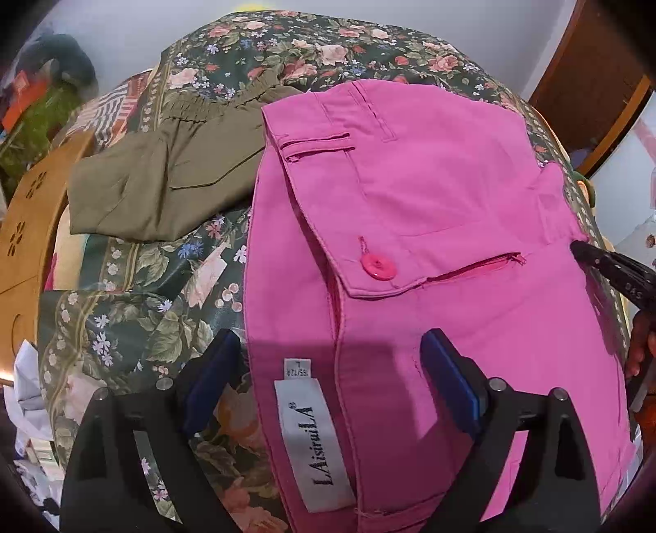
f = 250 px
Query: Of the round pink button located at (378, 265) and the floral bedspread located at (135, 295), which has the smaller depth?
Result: Of the round pink button located at (378, 265) and the floral bedspread located at (135, 295), nearest the camera position is the round pink button.
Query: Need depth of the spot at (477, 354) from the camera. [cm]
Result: Relative to the camera, the spot at (477, 354) sits at a depth of 10.2 centimeters.
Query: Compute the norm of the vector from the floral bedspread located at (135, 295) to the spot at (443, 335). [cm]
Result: Straight-line distance, the floral bedspread located at (135, 295) to the spot at (443, 335): 22.5 centimeters.
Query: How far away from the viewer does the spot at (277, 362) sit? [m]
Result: The camera sees the spot at (277, 362) at a depth of 0.092 meters.
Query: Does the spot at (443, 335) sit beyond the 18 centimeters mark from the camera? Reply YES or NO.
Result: NO
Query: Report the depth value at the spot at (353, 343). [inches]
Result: The range from the camera to the spot at (353, 343) is 3.6 inches.
